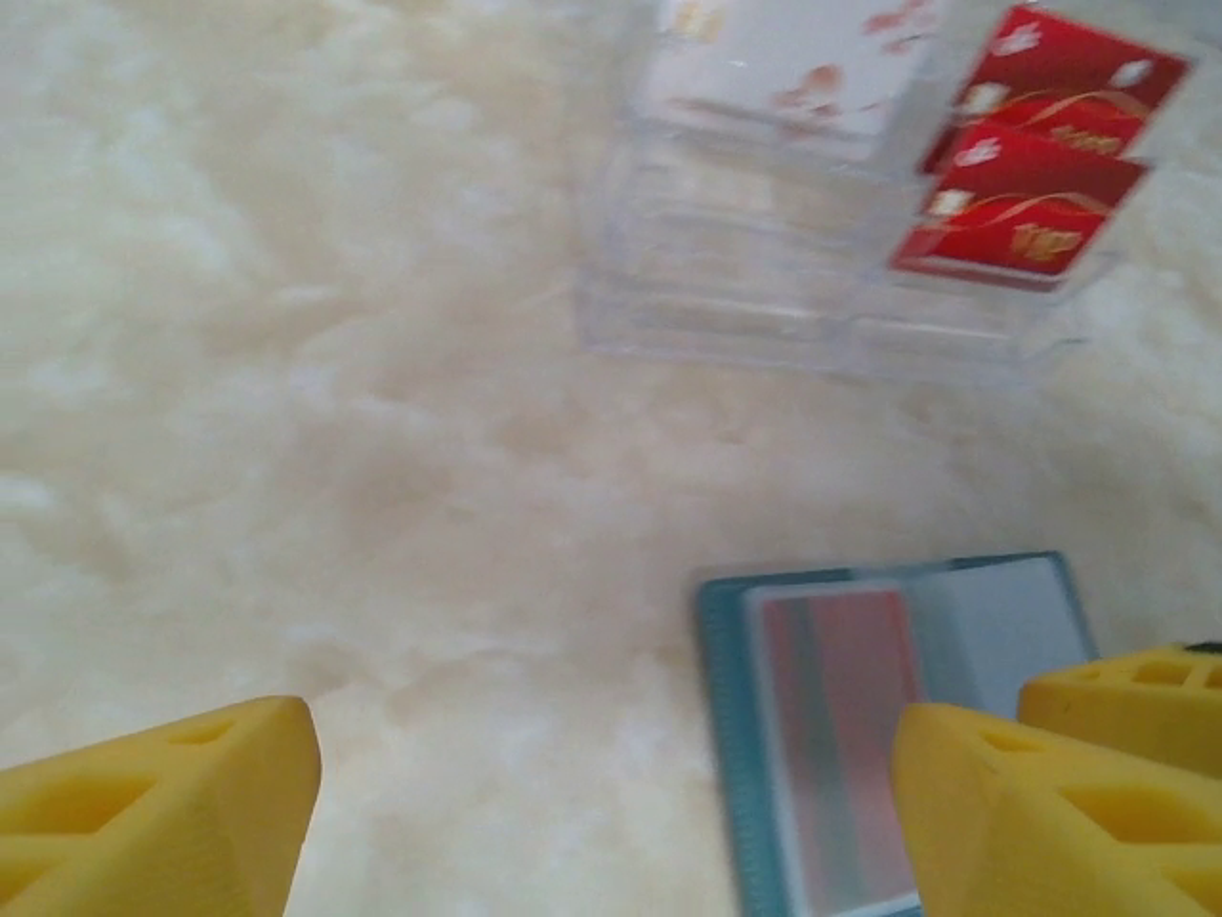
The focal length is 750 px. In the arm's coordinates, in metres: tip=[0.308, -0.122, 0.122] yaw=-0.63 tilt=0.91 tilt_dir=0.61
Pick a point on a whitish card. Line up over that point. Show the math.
Whitish card: at (802, 58)
Going straight down, the gripper lands at: (435, 752)
Gap right in the picture ≈ 0.076 m
Gap up in the picture ≈ 0.191 m
Picture right, in the arm's axes = (cos(yaw), sin(yaw)) = (cos(-0.63), sin(-0.63)) = (0.808, -0.589)
Picture up, in the arm's axes = (-sin(yaw), cos(yaw)) = (0.589, 0.808)
Move = gap right × picture right + gap up × picture up = 0.076 × (0.808, -0.589) + 0.191 × (0.589, 0.808) = (0.174, 0.110) m
New position = tip + move = (0.308, -0.122) + (0.174, 0.110) = (0.482, -0.012) m
Length of the move = √(0.174² + 0.110²) = 0.206 m
Lined up before moving (within 0.02 m)? 0.206 ≥ 0.02, so no
